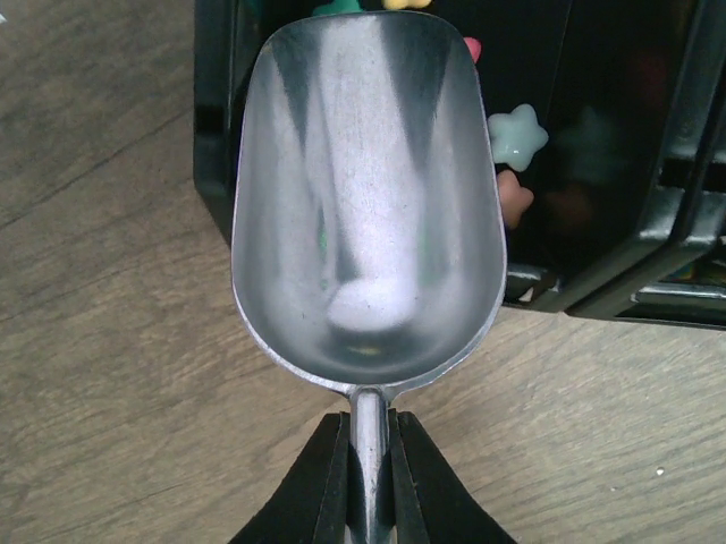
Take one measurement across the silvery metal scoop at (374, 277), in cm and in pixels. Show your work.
Actual size ≈ 6.0 cm
Endpoints: (234, 288), (503, 267)
Size in the image = sqrt((503 - 234)^2 + (288 - 267)^2) = 270 px
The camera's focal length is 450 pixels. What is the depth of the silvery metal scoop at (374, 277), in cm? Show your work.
Distance = focal length * actual size / size in the image = 450 * 6.0 / 270 = 10.0 cm
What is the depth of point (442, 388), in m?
0.213
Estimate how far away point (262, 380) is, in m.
0.215
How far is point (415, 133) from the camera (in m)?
0.110
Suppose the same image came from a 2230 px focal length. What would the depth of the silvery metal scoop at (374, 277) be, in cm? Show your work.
Distance = focal length * actual size / size in the image = 2230 * 6.0 / 270 = 49.6 cm
